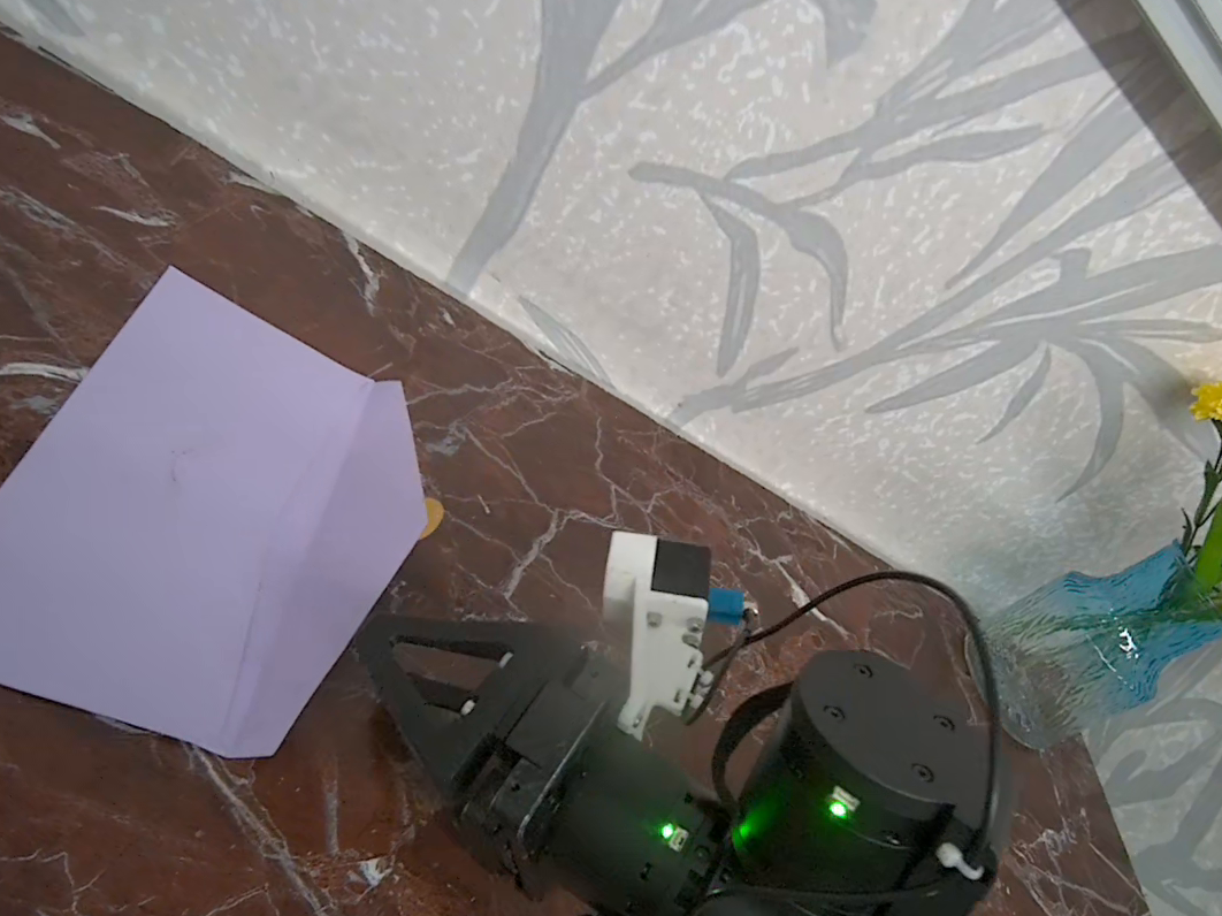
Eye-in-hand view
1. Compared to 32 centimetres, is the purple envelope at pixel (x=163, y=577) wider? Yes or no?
no
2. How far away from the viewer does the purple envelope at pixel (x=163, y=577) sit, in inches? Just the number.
12.4
